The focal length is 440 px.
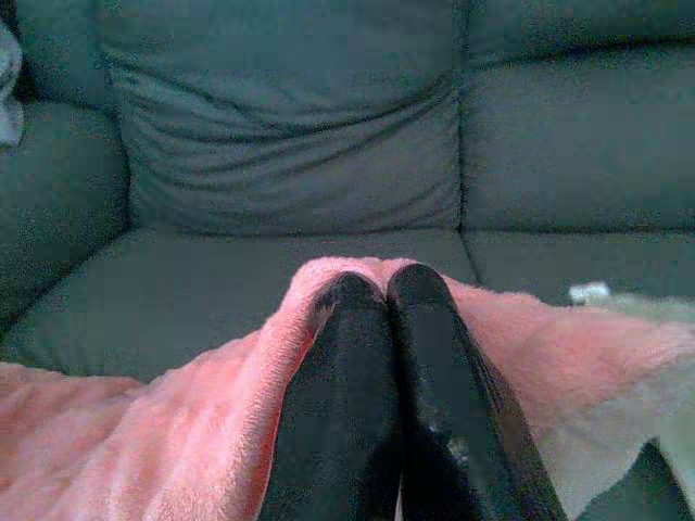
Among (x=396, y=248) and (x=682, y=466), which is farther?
(x=396, y=248)

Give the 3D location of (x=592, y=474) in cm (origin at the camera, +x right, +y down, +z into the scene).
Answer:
(4.9, 4.4, 8.7)

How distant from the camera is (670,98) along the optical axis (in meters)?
0.56

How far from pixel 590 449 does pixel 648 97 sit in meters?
0.64

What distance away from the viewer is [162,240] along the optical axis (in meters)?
0.63

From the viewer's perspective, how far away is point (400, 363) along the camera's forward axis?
6.8 centimetres

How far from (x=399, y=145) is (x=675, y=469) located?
0.45 meters

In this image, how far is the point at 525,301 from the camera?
10.0cm

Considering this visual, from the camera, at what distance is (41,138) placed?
1.928 ft

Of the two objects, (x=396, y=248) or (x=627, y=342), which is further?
(x=396, y=248)

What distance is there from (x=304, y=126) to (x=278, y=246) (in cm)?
16.4

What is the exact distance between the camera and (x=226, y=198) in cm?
60.3

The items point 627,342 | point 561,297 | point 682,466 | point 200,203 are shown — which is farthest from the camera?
point 200,203

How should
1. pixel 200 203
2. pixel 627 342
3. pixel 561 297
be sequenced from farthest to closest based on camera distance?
pixel 200 203, pixel 561 297, pixel 627 342

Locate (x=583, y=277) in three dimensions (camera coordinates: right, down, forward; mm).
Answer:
(273, 25, 502)

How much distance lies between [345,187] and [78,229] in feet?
1.19

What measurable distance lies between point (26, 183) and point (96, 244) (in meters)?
0.12

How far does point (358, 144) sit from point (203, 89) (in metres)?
0.21

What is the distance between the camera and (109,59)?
0.62 meters

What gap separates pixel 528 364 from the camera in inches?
3.36

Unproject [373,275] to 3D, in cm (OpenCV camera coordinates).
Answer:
(0.6, 0.5, 10.5)

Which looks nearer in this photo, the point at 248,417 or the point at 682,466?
the point at 248,417

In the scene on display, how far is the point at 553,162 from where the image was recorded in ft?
1.90
